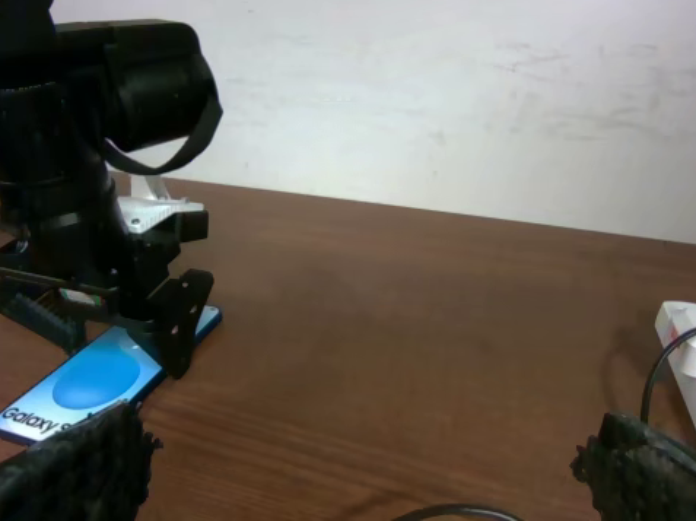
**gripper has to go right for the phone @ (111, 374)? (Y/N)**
N

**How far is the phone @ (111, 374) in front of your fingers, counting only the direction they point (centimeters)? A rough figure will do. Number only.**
20

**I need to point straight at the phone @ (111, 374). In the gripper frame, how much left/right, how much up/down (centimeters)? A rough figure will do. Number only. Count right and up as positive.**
-19, -14

